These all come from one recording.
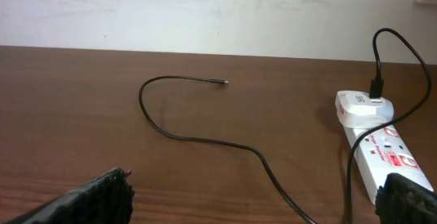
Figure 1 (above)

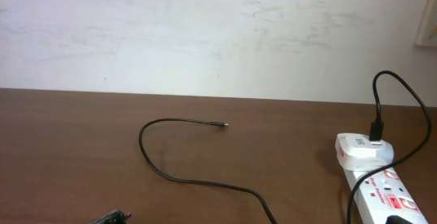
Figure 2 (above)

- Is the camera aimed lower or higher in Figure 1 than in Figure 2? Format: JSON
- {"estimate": "lower"}
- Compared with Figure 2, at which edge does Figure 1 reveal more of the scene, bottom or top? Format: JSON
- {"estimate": "bottom"}
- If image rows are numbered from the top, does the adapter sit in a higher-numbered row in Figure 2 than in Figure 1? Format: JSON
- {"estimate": "yes"}
